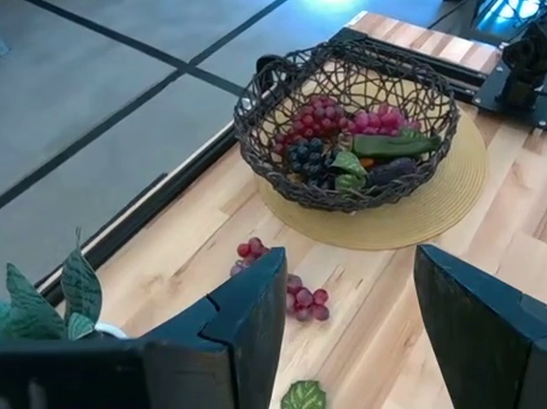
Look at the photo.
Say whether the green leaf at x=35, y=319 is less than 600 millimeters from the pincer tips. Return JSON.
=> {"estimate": true}
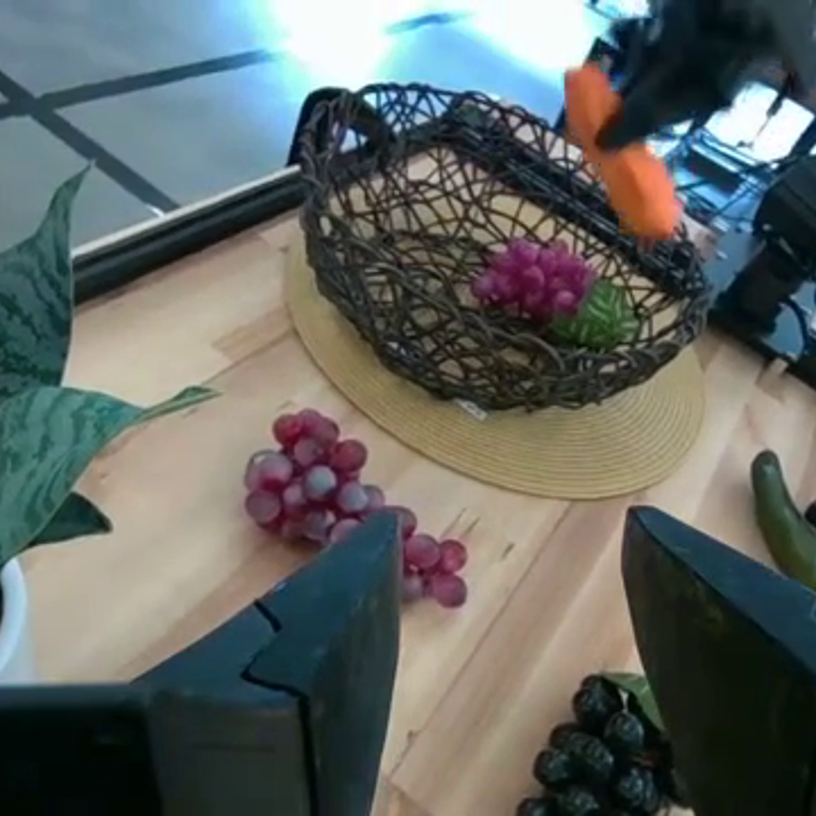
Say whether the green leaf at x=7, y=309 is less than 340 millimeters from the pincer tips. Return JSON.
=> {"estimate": true}
